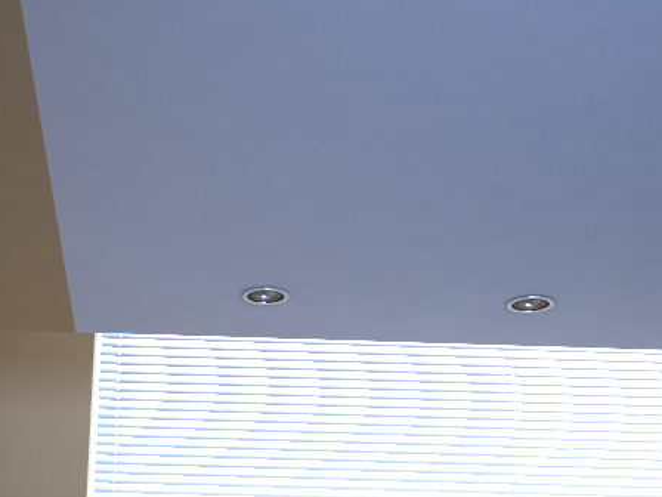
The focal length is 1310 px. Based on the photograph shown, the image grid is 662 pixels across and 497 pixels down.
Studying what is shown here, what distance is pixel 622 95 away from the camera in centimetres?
429

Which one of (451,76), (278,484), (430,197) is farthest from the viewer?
(278,484)

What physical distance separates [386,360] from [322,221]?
11.9ft

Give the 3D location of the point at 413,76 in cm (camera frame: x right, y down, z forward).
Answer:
(25, -53, 414)

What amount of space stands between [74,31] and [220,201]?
4.16ft

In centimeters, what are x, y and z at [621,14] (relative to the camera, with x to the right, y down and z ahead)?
(82, -66, 385)

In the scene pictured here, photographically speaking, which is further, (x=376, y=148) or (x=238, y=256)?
(x=238, y=256)

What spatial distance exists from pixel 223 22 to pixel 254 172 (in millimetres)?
995

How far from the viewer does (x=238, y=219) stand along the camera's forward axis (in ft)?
16.8

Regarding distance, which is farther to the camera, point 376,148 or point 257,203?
point 257,203

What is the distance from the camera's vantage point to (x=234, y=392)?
843cm

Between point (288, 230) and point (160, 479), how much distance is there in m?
3.42

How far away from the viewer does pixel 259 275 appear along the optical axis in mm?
5693

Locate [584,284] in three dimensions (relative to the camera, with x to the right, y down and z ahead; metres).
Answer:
(1.10, 0.16, 5.85)

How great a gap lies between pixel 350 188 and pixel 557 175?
742 mm

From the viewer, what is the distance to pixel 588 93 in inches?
168

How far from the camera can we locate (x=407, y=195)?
4961mm

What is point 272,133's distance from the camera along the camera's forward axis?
447 cm

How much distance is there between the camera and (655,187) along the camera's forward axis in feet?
16.2

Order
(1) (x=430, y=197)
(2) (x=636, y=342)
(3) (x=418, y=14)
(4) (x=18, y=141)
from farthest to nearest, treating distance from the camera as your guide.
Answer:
(2) (x=636, y=342), (1) (x=430, y=197), (4) (x=18, y=141), (3) (x=418, y=14)

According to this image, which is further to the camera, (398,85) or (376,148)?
(376,148)

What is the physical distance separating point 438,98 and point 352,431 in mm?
4486

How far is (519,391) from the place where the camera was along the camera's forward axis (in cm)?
870
